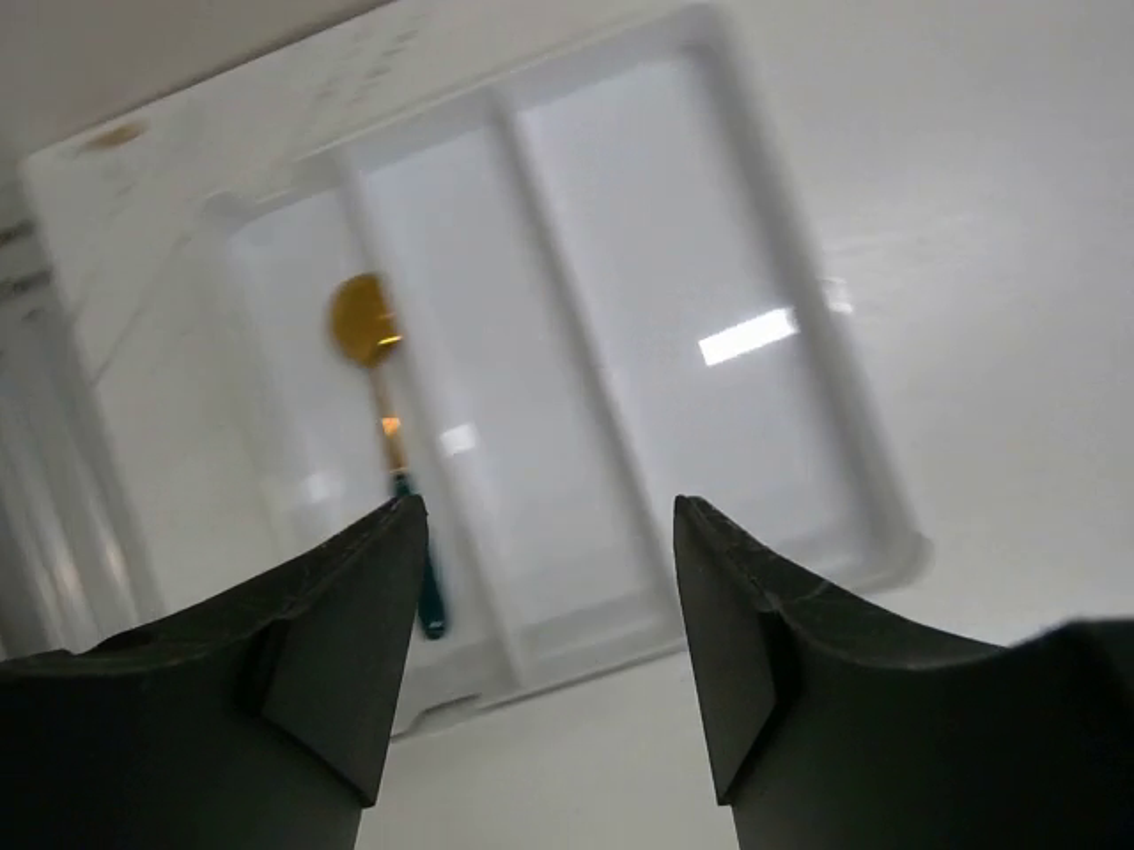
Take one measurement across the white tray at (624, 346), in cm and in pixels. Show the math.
Physical size ≈ 27.5 cm
Opposite edges: (447, 99), (639, 657)
Size in the image = √((639 - 447)² + (657 - 99)²) = 590 px
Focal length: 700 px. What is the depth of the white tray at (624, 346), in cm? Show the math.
Distance from the camera = focal length · physical size / size in the image = 700 · 27.5 / 590 = 32.6 cm
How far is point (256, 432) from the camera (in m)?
0.358
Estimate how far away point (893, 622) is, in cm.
8.0
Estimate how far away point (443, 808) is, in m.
0.352
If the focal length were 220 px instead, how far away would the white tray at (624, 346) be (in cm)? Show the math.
Distance from the camera = focal length · physical size / size in the image = 220 · 27.5 / 590 = 10.3 cm
